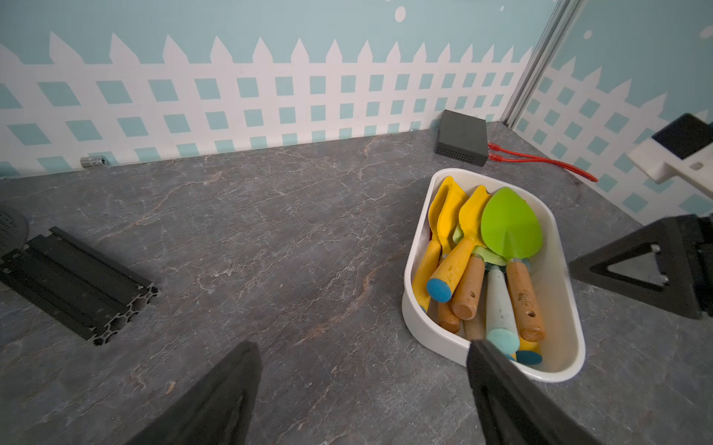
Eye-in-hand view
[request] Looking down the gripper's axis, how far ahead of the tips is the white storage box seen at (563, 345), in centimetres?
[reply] 9.0 centimetres
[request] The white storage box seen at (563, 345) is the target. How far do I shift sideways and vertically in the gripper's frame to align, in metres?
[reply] 0.185 metres right; 0.115 metres down
